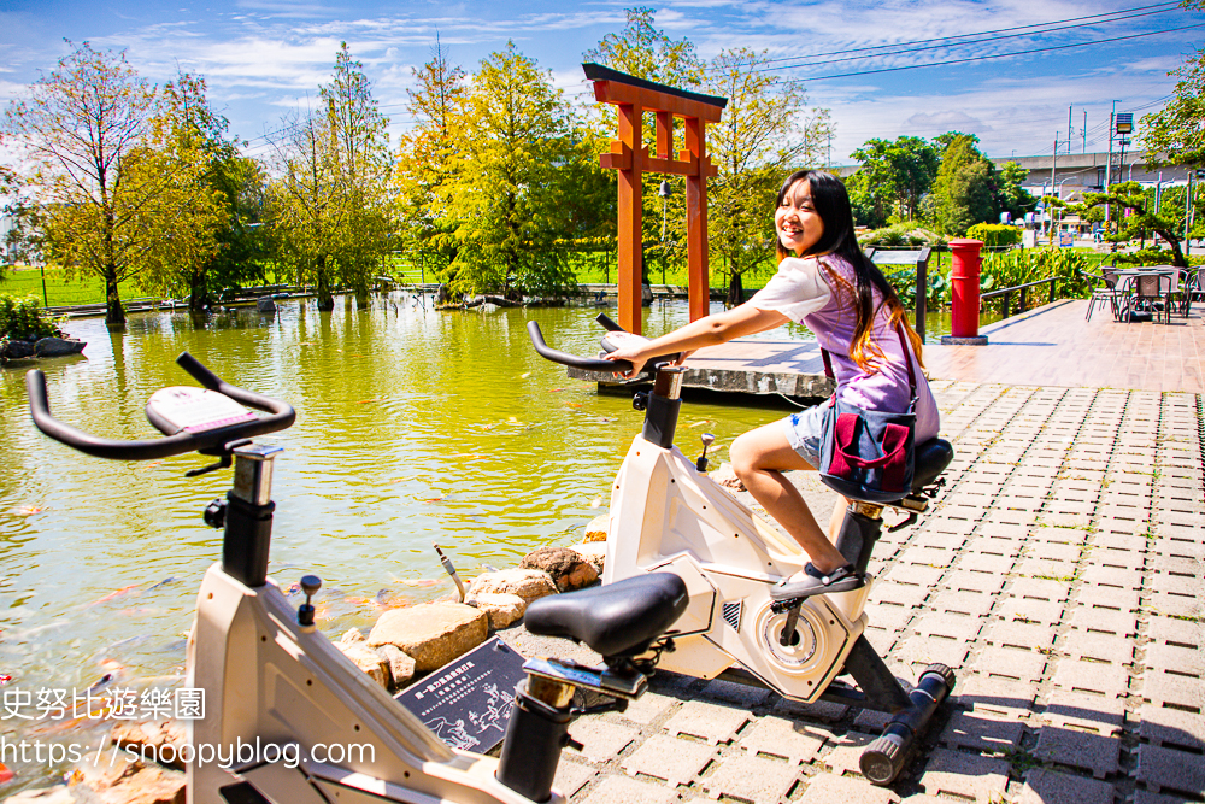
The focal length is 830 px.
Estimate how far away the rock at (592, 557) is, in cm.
402.1
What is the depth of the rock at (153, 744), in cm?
248.8
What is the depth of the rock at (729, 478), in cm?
514.8
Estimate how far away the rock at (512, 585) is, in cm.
361.3
